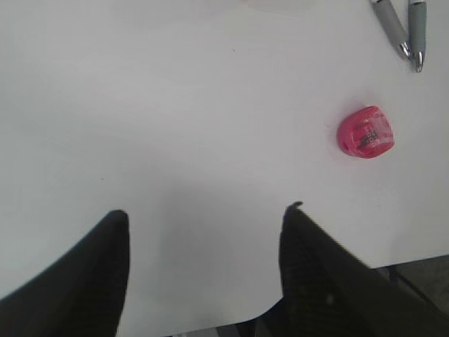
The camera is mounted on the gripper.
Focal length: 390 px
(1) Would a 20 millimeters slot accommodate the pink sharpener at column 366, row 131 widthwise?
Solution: No
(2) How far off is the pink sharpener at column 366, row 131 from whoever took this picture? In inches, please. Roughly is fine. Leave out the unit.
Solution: 12
